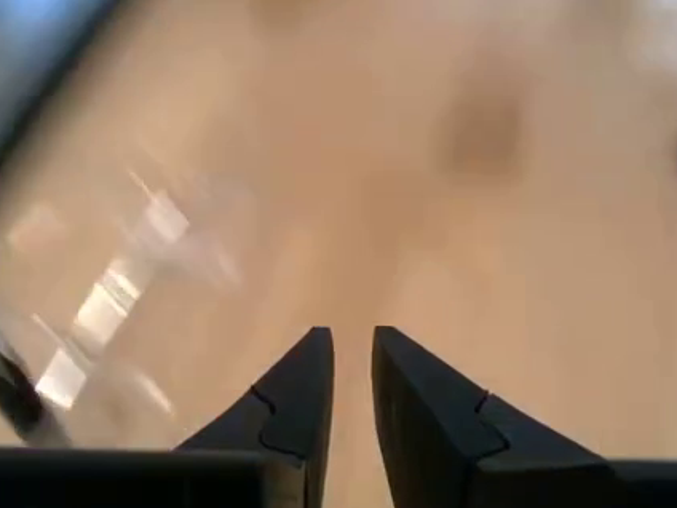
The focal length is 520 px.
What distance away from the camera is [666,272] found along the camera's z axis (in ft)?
0.885

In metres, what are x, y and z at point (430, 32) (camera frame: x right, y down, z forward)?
(0.058, -0.142, 0.337)

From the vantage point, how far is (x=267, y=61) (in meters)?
0.325

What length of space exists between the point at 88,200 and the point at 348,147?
0.492 feet

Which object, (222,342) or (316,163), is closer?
(222,342)

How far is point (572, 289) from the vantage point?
26.4 cm

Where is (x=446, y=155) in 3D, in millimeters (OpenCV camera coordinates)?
(60, -55, 297)

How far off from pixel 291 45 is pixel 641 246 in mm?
232

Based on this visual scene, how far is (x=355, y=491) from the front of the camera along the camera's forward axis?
8.76 inches

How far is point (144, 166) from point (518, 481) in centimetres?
28.3

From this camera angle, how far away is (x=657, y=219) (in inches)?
11.12

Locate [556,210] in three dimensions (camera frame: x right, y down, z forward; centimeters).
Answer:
(11.5, -2.3, 28.4)

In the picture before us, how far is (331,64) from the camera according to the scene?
1.064 feet

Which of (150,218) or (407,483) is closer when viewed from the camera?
(407,483)

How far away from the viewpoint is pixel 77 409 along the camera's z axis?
232 millimetres

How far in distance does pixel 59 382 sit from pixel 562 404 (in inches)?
9.24

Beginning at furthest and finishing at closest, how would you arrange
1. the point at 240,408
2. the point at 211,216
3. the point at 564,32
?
the point at 564,32 → the point at 211,216 → the point at 240,408

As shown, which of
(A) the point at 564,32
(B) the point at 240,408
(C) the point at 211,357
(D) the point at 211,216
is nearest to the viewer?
(B) the point at 240,408

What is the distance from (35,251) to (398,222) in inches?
7.68

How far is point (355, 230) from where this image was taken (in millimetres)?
275

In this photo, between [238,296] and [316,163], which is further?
[316,163]

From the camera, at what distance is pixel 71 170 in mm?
289

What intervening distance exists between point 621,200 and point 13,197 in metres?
0.337
